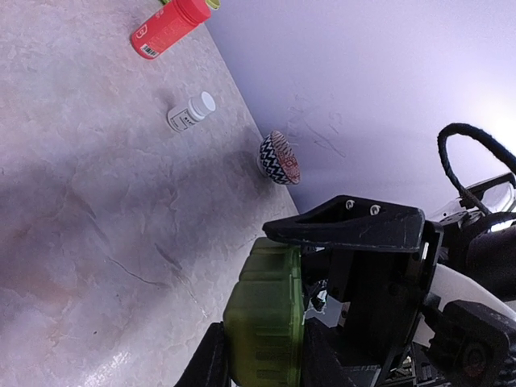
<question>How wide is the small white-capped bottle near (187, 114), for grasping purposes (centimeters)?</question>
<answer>My estimate is 3.0 cm.</answer>
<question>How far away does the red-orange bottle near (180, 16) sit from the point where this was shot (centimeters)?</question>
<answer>That's 30.0 cm.</answer>
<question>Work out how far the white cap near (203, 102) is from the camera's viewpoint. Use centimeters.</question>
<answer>The camera is 33.2 cm from the white cap near (203, 102).</answer>
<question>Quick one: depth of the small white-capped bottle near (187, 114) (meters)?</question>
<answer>Looks like 0.340 m.</answer>
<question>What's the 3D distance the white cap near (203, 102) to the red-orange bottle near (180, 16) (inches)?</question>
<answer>Around 4.7 in, point to point.</answer>
